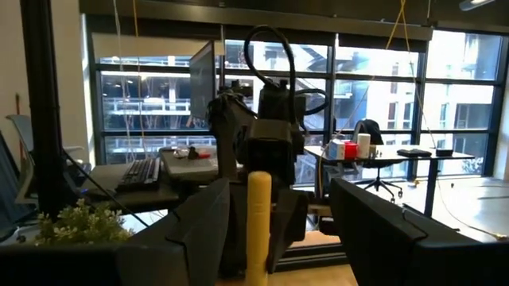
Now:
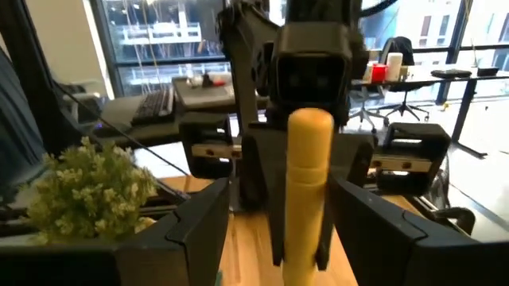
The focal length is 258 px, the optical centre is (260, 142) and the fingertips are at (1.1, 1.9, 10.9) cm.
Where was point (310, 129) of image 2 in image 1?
[259, 181]
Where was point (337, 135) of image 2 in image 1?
[285, 189]
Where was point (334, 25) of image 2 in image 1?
[283, 121]
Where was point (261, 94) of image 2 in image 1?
[239, 163]
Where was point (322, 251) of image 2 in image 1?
[270, 259]
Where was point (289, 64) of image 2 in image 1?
[255, 145]
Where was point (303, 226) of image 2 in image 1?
[257, 242]
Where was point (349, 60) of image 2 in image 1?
[291, 144]
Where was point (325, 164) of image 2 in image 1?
[269, 202]
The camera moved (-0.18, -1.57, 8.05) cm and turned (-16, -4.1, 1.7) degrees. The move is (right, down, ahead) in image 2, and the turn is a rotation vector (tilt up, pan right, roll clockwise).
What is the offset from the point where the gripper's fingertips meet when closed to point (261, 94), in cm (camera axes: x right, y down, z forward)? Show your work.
Same point in image 1: (239, 163)
Lens distortion: small
With the camera's turn undone = (239, 163) rotated by (16, 4.1, -1.7) degrees = (257, 91)
Parallax in x = 257 − 261 = -4 px, too small to triangulate
Depth by eye ≈ 31.7 cm
Right of the camera = (x − centre x) × depth / focal length = (261 − 260) × 31.7 / 258 = 0.1 cm
Down from the camera = (y − centre y) × depth / focal length = (94 − 142) × 31.7 / 258 = -5.9 cm
From the fingertips = (right, down, depth) − fingertips = (0.1, -5.9, 31.7) − (1.1, 1.9, 10.9) = (-1.0, -7.8, 20.8) cm
Between the fingers? no
